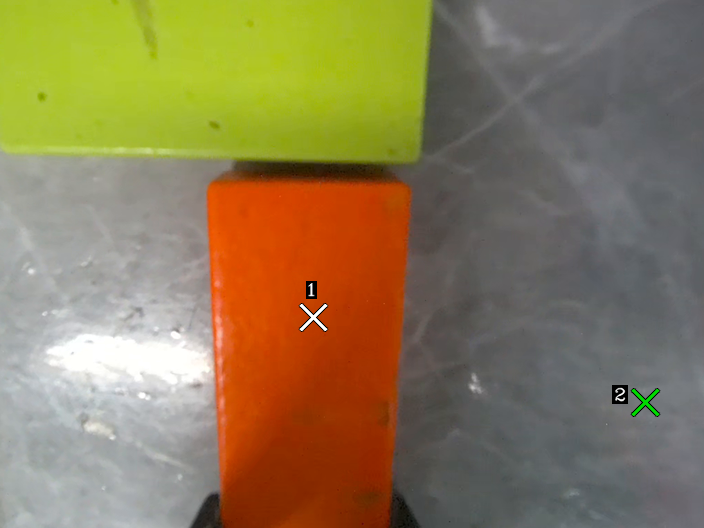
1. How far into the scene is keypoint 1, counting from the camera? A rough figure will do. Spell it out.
Seven centimetres.
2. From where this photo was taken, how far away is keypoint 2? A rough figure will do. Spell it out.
Nine centimetres.
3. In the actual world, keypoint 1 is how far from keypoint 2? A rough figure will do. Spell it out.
Seven centimetres.
